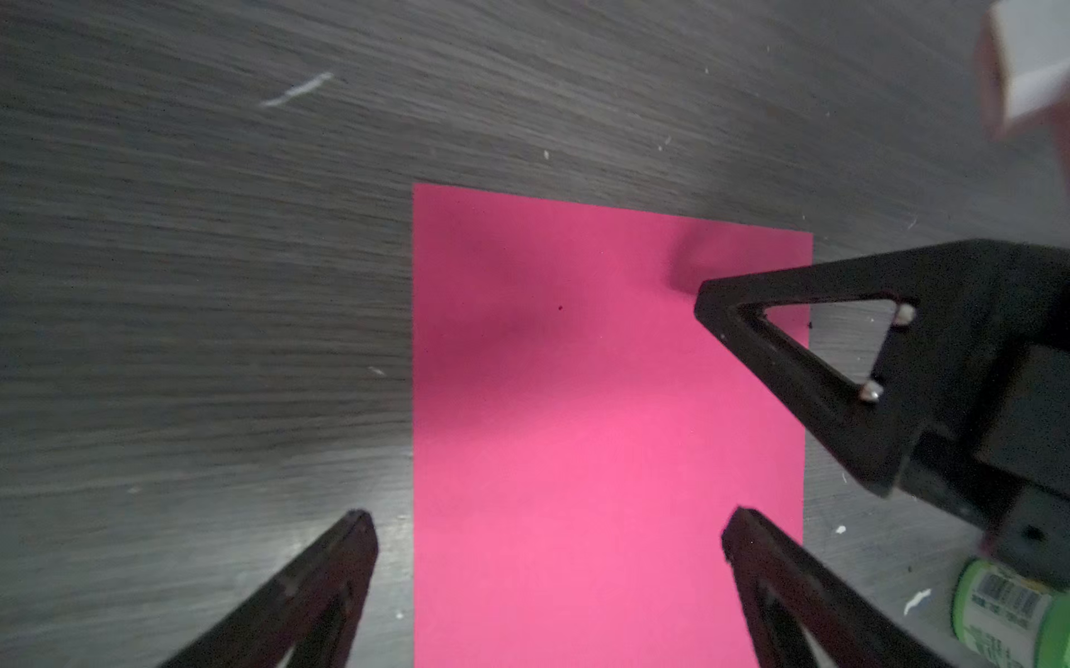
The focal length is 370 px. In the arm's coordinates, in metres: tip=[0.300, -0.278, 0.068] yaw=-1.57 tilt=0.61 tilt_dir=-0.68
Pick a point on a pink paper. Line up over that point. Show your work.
Pink paper: pixel (599, 432)
Spot straight below the gripper: (489, 462)
Gap right in the picture ~ 0.049 m
Gap up in the picture ~ 0.006 m
Picture right, in the arm's axes = (cos(yaw), sin(yaw)) = (cos(-1.57), sin(-1.57)) = (0.001, -1.000)
Picture up, in the arm's axes = (-sin(yaw), cos(yaw)) = (1.000, 0.001)
Move = gap right * picture right + gap up * picture up = 0.049 * (0.001, -1.000) + 0.006 * (1.000, 0.001) = (0.006, -0.049) m
Goal = tip + move = (0.300, -0.278) + (0.006, -0.049) = (0.306, -0.327) m
Distance to move = sqrt(0.006**2 + (-0.049)**2) = 0.049 m
Lined up to begin with (within 0.02 m)? 0.049 >= 0.02, so no
